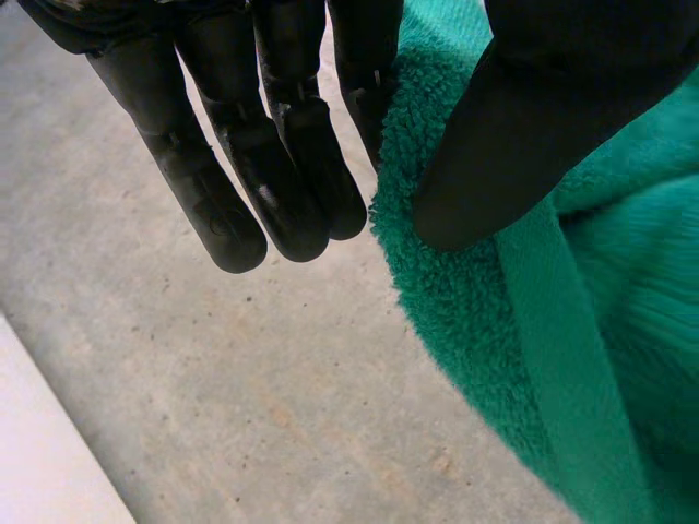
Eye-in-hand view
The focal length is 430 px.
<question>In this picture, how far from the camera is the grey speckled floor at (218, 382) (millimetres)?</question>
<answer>583 millimetres</answer>
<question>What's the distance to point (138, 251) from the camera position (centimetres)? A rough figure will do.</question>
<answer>69 centimetres</answer>
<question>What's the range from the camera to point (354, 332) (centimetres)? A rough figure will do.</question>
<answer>57 centimetres</answer>
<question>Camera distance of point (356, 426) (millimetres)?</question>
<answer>527 millimetres</answer>
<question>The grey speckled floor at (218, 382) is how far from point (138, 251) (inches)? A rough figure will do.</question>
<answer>10 inches</answer>
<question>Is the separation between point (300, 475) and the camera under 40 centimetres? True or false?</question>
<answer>false</answer>
